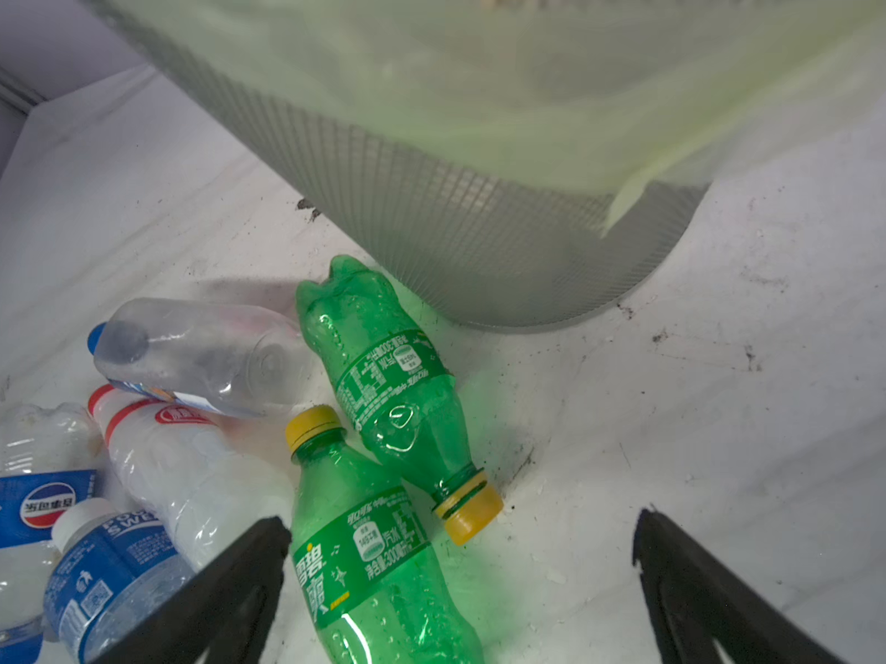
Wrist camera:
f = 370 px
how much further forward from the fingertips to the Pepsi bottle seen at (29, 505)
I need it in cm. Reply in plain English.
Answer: Measured along the approach axis, the fingertips are short of the Pepsi bottle seen at (29, 505) by 10.6 centimetres.
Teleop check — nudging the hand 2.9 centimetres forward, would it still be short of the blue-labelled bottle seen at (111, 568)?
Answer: Yes
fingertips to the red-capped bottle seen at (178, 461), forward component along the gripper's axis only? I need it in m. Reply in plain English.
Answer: The forward distance from the fingertips along the gripper's pointing direction to the red-capped bottle seen at (178, 461) is 0.094 metres.
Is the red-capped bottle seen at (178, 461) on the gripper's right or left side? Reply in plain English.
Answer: The lateral correction needed for the red-capped bottle seen at (178, 461) is to the left.
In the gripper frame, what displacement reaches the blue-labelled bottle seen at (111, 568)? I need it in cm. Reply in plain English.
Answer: Using the gripper's own axes, the move from the fingertips to the blue-labelled bottle seen at (111, 568) is 18.8 centimetres to the left, 11.2 centimetres down and 6.0 centimetres forward.
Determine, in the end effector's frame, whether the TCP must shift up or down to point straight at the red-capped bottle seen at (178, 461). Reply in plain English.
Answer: In the gripper's own frame, pointing straight at the red-capped bottle seen at (178, 461) requires the gripper to move down.
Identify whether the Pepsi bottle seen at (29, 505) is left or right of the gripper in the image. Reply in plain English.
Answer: The Pepsi bottle seen at (29, 505) lies to the gripper's left.
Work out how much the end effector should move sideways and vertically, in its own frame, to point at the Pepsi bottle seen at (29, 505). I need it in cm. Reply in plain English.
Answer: In the gripper's frame, pointing the fingers straight at the Pepsi bottle seen at (29, 505) calls for a shift of 28.6 centimetres to the left and 12.4 centimetres down.
